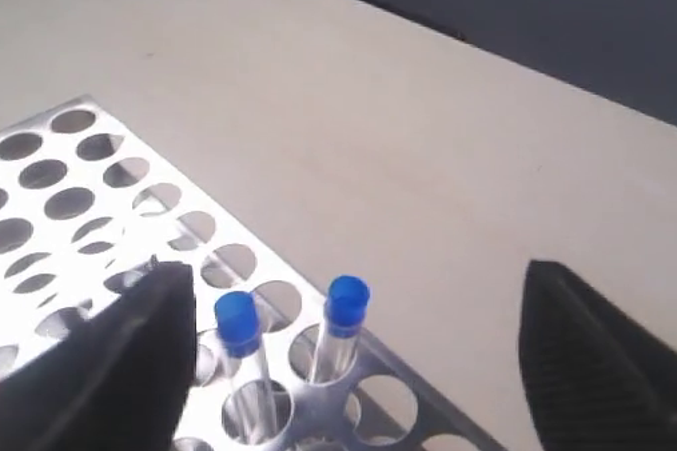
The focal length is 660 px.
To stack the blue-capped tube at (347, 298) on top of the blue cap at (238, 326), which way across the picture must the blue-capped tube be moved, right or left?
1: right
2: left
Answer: 2
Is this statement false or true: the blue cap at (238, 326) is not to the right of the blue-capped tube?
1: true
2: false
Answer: 1
